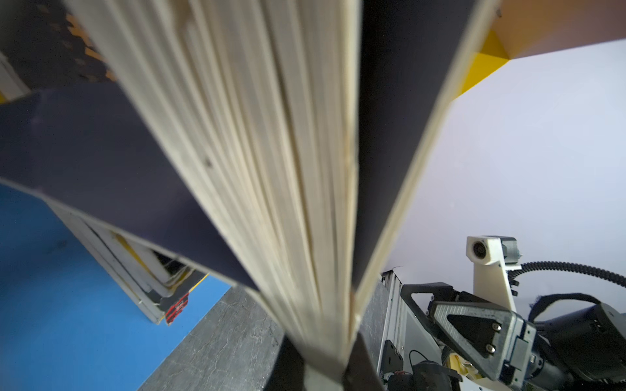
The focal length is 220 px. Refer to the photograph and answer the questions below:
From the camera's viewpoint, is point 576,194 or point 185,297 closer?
point 185,297

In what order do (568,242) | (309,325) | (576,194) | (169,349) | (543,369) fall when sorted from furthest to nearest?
(568,242) > (576,194) > (543,369) > (169,349) > (309,325)

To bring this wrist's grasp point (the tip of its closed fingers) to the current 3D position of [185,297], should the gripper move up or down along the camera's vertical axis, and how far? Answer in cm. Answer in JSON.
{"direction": "down", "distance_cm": 1.9}

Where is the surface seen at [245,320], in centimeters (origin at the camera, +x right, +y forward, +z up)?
(-10.7, 33.1, -18.0)

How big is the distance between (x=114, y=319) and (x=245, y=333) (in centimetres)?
22.1

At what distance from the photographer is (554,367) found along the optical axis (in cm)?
24.3

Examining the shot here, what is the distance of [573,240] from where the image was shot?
0.526 m

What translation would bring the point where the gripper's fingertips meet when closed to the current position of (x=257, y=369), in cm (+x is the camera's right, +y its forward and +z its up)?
(-8.5, 21.9, -18.5)

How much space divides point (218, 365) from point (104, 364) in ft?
0.640

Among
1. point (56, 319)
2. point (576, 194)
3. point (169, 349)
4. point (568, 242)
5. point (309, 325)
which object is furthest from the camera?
point (568, 242)

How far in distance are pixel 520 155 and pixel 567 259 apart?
290mm

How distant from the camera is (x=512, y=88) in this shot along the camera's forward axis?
45.9 centimetres

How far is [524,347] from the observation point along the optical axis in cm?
22.0

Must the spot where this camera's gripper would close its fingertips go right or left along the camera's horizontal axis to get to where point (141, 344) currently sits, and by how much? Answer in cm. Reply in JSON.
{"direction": "left", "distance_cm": 11.2}

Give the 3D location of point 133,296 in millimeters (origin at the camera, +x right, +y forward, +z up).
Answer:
(-121, 145, -64)

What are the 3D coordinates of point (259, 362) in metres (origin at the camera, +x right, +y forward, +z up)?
(-0.083, 0.320, -0.231)

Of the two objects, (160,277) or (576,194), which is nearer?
(160,277)

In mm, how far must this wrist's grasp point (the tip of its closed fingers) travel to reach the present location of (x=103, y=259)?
141

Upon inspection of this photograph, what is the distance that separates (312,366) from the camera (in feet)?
0.228

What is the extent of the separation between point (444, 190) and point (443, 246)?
0.169 m

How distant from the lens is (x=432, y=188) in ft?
1.927

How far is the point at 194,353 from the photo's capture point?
0.889 ft

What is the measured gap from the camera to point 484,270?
0.273 meters

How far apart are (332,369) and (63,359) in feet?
0.501

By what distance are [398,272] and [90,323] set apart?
73.8cm

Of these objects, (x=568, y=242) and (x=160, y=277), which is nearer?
(x=160, y=277)

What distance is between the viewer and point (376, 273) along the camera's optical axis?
0.203ft
